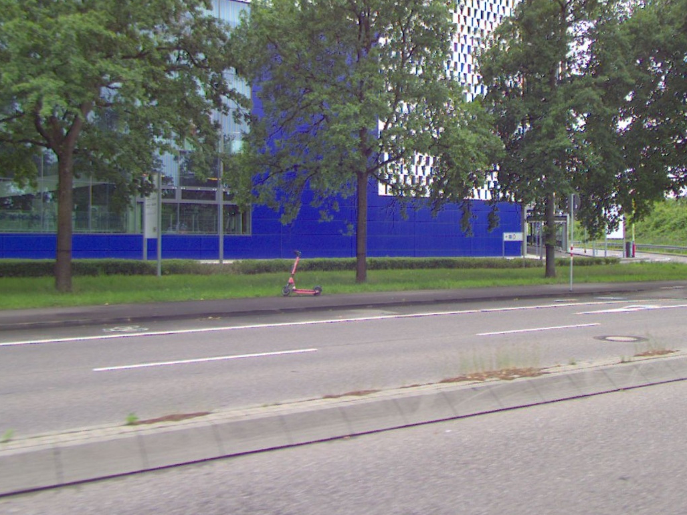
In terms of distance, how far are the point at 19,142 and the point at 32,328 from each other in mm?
12824

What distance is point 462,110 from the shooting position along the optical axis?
83.1 feet

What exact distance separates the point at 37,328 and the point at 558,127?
19.1 metres

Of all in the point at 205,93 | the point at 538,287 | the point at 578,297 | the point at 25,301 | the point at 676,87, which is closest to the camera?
the point at 25,301

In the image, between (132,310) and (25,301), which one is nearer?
(132,310)

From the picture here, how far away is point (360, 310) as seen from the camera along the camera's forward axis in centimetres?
1421

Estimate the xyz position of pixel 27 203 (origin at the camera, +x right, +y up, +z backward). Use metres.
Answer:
(-25.31, 4.16, -52.46)

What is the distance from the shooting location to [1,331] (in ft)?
37.1

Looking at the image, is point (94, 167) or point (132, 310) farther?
point (94, 167)

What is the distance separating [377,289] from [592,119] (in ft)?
58.2

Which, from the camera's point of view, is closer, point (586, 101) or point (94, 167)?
point (94, 167)

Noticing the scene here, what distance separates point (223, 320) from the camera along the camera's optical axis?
12655 millimetres

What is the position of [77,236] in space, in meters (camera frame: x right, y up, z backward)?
(-15.68, 1.23, -38.73)

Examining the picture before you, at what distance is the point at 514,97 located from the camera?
26363mm

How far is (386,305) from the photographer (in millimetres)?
15083

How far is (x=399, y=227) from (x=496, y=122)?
934 inches

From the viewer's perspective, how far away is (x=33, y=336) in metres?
10.6

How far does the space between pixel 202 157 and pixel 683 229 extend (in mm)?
72024

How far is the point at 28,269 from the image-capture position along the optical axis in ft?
82.4

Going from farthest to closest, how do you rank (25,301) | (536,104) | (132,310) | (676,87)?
(676,87)
(536,104)
(25,301)
(132,310)

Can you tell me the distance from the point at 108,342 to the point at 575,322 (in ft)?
25.7

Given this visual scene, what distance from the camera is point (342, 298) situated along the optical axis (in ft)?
53.8

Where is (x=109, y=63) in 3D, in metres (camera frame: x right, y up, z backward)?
(-5.33, 4.23, -14.73)
